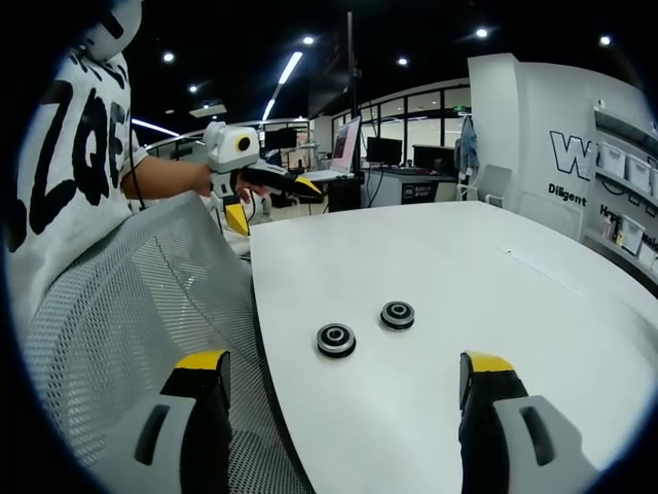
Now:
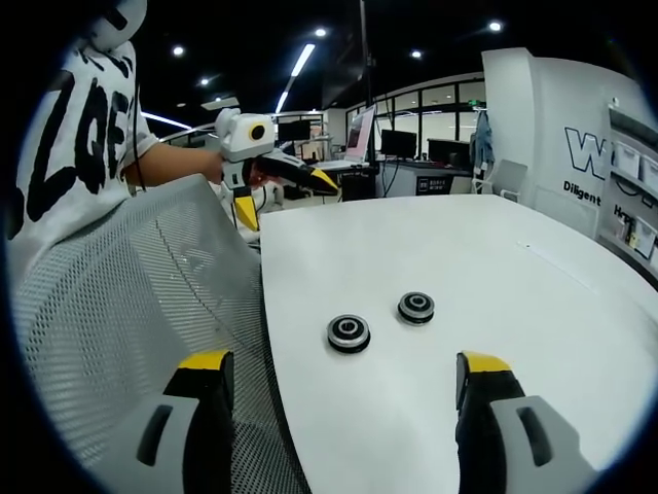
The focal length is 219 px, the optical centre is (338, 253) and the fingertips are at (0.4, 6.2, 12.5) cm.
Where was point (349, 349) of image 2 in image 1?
[337, 354]
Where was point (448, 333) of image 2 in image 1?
[431, 339]
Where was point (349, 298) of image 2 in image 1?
[334, 308]
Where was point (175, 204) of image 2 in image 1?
[172, 221]
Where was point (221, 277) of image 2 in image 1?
[215, 290]
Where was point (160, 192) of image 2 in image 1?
[159, 211]
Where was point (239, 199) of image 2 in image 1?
[229, 206]
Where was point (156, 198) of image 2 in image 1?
[155, 216]
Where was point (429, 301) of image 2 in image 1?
[409, 309]
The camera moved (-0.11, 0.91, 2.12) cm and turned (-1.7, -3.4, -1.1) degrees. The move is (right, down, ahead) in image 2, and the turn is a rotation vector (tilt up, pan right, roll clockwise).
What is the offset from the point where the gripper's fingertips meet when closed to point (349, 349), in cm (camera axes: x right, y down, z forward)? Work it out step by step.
Same point in image 1: (337, 354)
Lens distortion: small
Without the rotation = (337, 354) rotated by (1.7, 3.4, 1.1) degrees = (348, 346)
Disparity in y = 346 − 349 = -3 px, too small to triangulate
Depth ≈ 19.8 cm
Right of the camera ≈ 1.1 cm
Down from the camera ≈ 9.3 cm
Offset = (right, down, depth) − fingertips = (1.1, 9.3, 19.8) − (0.4, 6.2, 12.5) = (0.7, 3.1, 7.3) cm
If I closed now, would that point be between the fingertips? no
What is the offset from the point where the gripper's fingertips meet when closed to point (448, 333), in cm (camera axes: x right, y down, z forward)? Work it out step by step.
Same point in image 1: (431, 339)
Lens distortion: too large to triangulate
Depth ≈ 21.4 cm
Right of the camera ≈ 12.5 cm
Down from the camera ≈ 9.1 cm
Offset = (right, down, depth) − fingertips = (12.5, 9.1, 21.4) − (0.4, 6.2, 12.5) = (12.1, 2.9, 8.9) cm
If I closed now, would that point be between the fingertips? no
